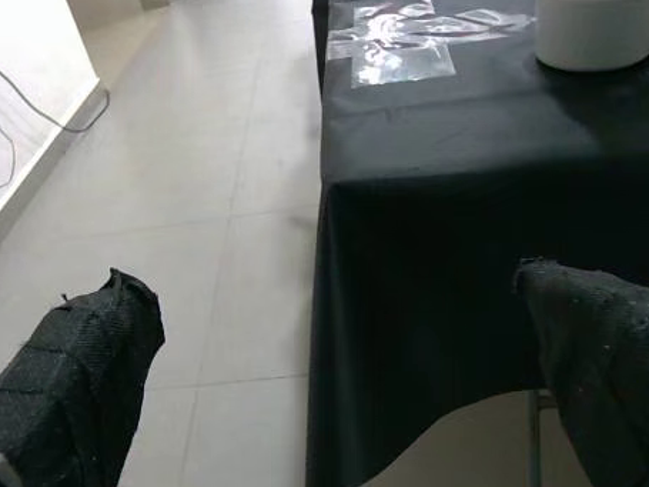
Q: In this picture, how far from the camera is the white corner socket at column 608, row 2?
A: 26.9 centimetres.
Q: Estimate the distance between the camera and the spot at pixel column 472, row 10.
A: 38.6 centimetres.
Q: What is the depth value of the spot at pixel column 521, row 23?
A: 35.0 centimetres.
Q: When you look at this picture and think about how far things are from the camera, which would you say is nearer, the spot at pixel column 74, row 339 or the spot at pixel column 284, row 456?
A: The spot at pixel column 74, row 339.
